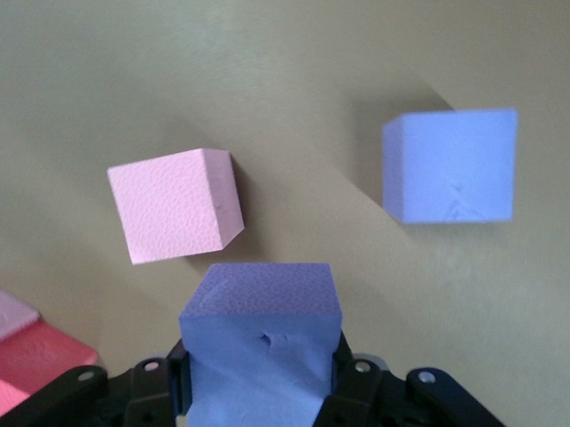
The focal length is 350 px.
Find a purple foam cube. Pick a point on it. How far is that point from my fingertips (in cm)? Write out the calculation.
Where the fingertips would meet: pixel (266, 347), depth ≈ 16.4 cm
Purple foam cube: pixel (448, 159), depth ≈ 18.9 cm
Forward = object depth − fingertip depth = 18.9 − 16.4 = 2.5 cm
Right of the fingertips ≈ 9.9 cm
Down from the fingertips ≈ -9.4 cm
Distance = √(forward² + right² + down²) = √(2.5² + 9.9² + (-9.4)²) = 13.9 cm
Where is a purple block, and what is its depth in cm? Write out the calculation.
Position in the image: (260, 324)
Edge pixels: (184, 345), (337, 345)
Apparent size = 337 − 184 = 153 px
Actual size ≈ 5.6 cm
Depth = focal length × actual size / apparent size = 350 × 5.6 / 153 = 12.8 cm
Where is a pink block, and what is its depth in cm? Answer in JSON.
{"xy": [176, 200], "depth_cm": 20.3}
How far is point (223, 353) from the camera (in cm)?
12.5
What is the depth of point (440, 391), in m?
0.10
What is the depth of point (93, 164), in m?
0.27
